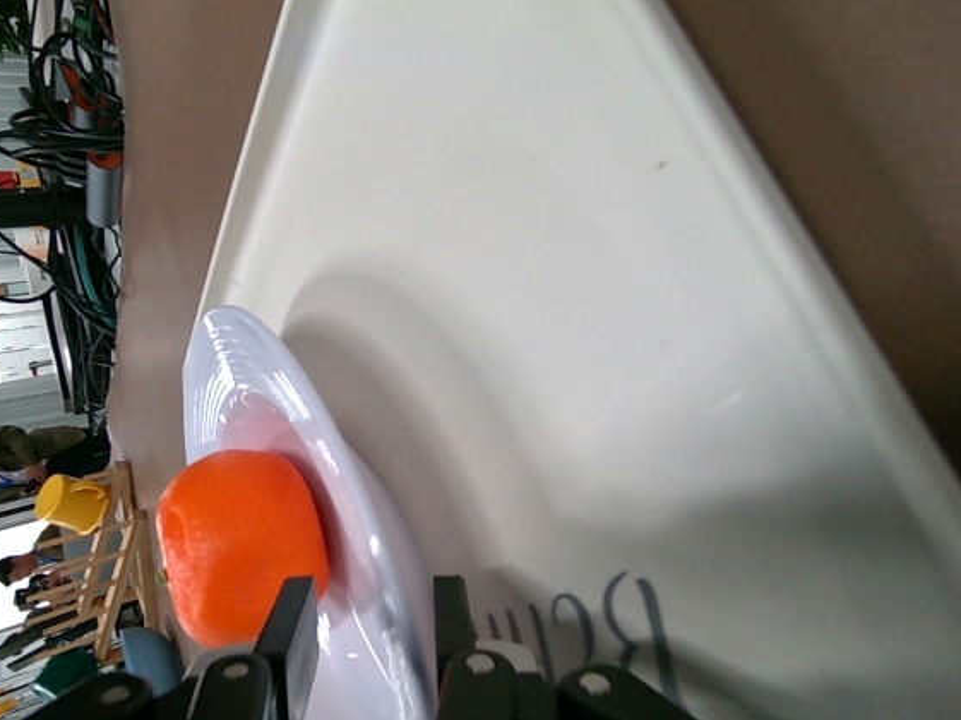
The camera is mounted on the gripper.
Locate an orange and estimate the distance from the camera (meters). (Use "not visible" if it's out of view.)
(242, 554), 0.208 meters
